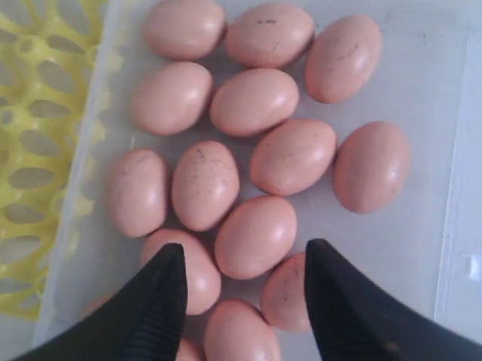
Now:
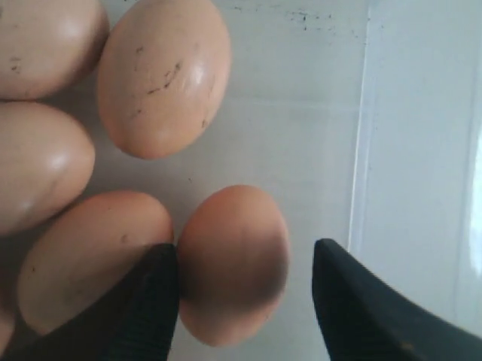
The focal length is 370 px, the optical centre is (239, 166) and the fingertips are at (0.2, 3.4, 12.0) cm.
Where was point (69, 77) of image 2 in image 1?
[293, 57]
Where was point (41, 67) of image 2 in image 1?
[283, 50]
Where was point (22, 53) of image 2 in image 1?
[279, 40]
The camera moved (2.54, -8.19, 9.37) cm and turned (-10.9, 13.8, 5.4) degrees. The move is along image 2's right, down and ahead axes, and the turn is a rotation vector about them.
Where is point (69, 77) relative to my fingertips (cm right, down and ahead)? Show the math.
Match in image 1: (293, 57)
Lens distortion: small
Corrected for the turn = (293, 57) rotated by (10.9, -13.8, -5.4) degrees = (189, -26)
Shift in x = 189 - 69 = 120 px
Pixels from centre = 189 - 239 = -50 px
Depth = (focal length * move right - pixels from centre * move ahead) / shift = (370 * 2.54 - (-50) * 9.37) / 120 = (939.8 - (-468.5)) / 120 = 1408.3 / 120 = 11.7 cm
Right of the camera = (x - centre x) * depth / focal length = (69 - 239) * 11.7 / 370 = -5.4 cm
Down from the camera = (y - centre y) * depth / focal length = (77 - 166) * 11.7 / 370 = -2.8 cm
Offset = (right, down, depth) - fingertips = (-5.4, -2.8, 11.7) - (0.2, 3.4, 12.0) = (-5.6, -6.2, -0.3) cm
Is that point where the fingertips would close? no
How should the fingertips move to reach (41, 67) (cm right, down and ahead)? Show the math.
Match in image 1: (283, 50)
Lens distortion: small
Corrected for the turn = (283, 50) rotated by (10.9, -13.8, -5.4) degrees = (178, -34)
Shift in x = 178 - 41 = 137 px
Pixels from centre = 178 - 239 = -61 px
Depth = (focal length * move right - pixels from centre * move ahead) / shift = (370 * 2.54 - (-61) * 9.37) / 137 = (939.8 - (-571.57)) / 137 = 1511.37 / 137 = 11.0 cm
Right of the camera = (x - centre x) * depth / focal length = (41 - 239) * 11.0 / 370 = -5.9 cm
Down from the camera = (y - centre y) * depth / focal length = (67 - 166) * 11.0 / 370 = -2.9 cm
Offset = (right, down, depth) - fingertips = (-5.9, -2.9, 11.0) - (0.2, 3.4, 12.0) = (-6.1, -6.3, -1.0) cm
Is that point where the fingertips would close? no
